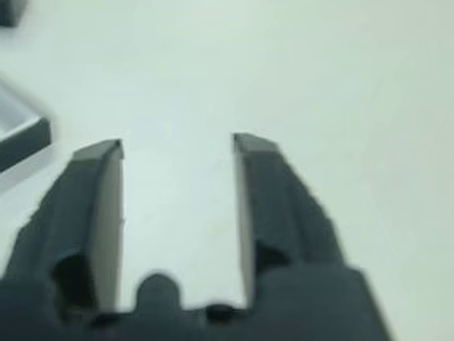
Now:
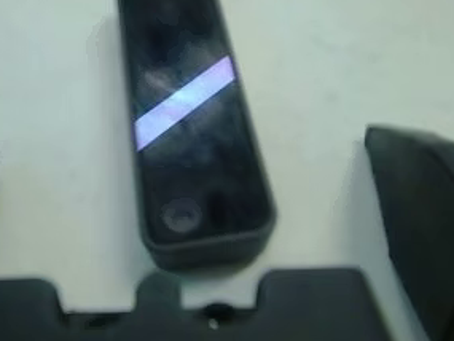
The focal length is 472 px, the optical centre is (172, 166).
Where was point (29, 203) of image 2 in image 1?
out of view
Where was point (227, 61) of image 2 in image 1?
out of view
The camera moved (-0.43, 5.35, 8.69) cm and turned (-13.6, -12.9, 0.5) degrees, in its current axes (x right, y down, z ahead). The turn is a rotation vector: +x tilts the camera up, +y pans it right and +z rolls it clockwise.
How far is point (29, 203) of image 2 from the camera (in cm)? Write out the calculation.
Same point in image 1: out of view, so can't triangulate
Depth by eye ≈ 11.7 cm
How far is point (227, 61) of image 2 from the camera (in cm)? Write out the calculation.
Same point in image 1: out of view, so can't triangulate
Depth by eye ≈ 11.6 cm
